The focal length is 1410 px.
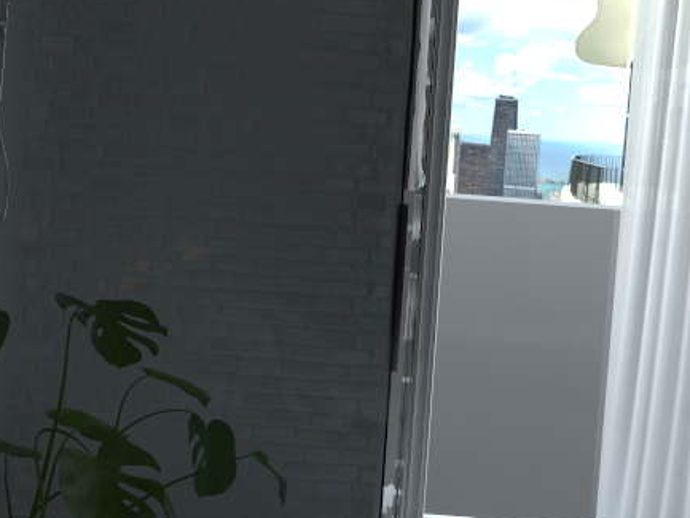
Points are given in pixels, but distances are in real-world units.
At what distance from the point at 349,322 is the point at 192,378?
44 centimetres

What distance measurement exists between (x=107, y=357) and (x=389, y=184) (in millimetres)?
829

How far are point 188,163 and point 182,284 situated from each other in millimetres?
314

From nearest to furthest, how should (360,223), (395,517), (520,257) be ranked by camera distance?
(360,223) → (395,517) → (520,257)

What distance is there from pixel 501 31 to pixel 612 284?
951mm

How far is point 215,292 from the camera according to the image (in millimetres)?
3679

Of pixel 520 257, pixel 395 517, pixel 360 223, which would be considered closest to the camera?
pixel 360 223

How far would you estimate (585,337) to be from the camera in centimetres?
484

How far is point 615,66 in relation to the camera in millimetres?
4742

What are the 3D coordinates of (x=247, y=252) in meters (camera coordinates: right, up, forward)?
(-0.25, 0.02, 3.66)

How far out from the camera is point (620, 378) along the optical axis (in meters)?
4.74

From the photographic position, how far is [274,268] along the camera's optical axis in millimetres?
3658

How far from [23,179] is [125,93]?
35cm

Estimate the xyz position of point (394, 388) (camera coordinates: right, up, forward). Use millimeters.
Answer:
(136, -352, 3842)

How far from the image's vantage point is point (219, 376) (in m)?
3.70

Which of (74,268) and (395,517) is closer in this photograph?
(74,268)

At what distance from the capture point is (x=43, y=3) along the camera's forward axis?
144 inches

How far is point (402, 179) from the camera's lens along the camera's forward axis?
11.8 ft

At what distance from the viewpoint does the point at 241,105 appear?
363 cm

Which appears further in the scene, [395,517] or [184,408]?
[395,517]

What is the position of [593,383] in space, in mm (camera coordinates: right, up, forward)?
(866, -433, 4853)

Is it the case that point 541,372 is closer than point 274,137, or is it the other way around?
point 274,137

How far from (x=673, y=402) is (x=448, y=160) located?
113 centimetres
